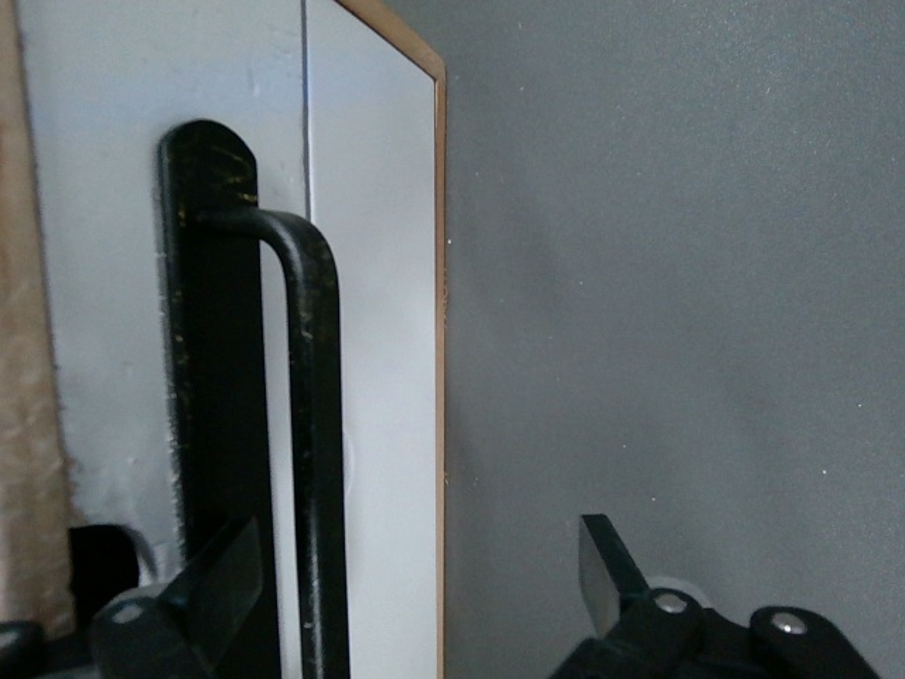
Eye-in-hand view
Is moving up or moving down in the wrist cam view what aims the gripper at the handle bar at pixel 318,423?
Up.

In order to align with the handle bar at pixel 318,423, should the arm translate left or right?
Left.

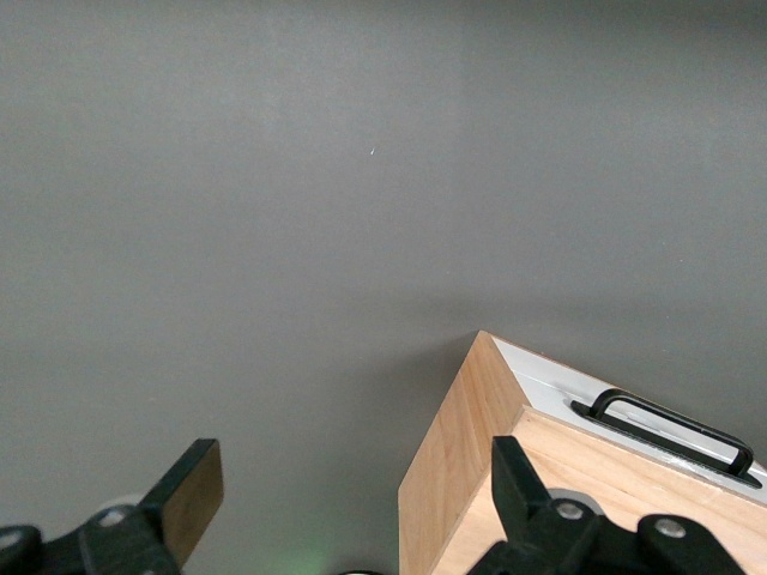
In order to align with the handle at pixel 693,427, should the arm translate left or right?
Right.

